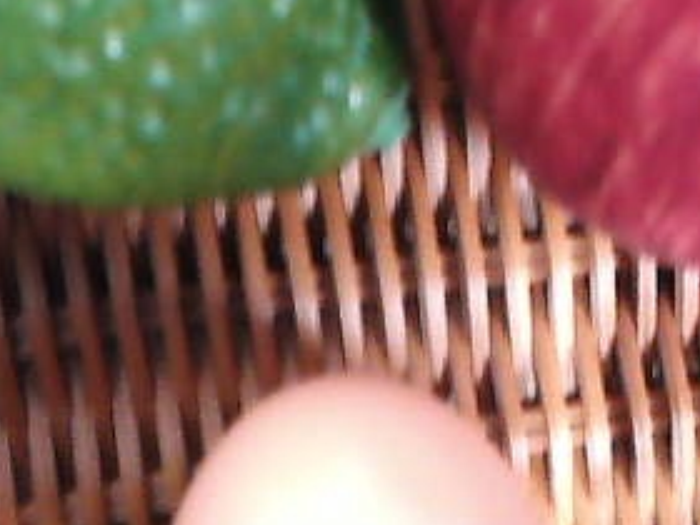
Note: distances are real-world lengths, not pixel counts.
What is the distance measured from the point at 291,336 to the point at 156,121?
4.8 cm

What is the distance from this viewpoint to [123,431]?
13.9cm

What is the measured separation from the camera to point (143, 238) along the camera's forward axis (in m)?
0.139

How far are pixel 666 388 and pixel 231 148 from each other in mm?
68

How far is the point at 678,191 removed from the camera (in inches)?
3.40

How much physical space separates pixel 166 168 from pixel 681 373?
0.237 ft

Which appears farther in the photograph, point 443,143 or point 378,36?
point 443,143

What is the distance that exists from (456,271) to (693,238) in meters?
0.050

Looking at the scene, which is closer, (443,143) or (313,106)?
(313,106)

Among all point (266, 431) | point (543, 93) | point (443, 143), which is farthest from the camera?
point (443, 143)

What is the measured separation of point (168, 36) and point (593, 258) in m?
0.066

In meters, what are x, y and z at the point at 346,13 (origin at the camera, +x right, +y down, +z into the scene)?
(0.000, -0.022, 0.101)

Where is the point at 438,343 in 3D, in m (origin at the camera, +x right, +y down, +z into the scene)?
(0.011, 0.010, 0.138)

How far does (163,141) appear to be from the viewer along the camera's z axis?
0.100 metres

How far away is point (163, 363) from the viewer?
140mm

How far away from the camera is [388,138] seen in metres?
0.114

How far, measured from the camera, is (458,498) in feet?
0.351

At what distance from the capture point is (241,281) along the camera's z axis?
0.139 m

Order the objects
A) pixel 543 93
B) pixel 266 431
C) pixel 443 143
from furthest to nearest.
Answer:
pixel 443 143
pixel 266 431
pixel 543 93

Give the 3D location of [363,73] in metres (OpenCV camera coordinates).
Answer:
(0.001, -0.017, 0.106)

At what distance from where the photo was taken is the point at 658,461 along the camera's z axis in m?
0.142
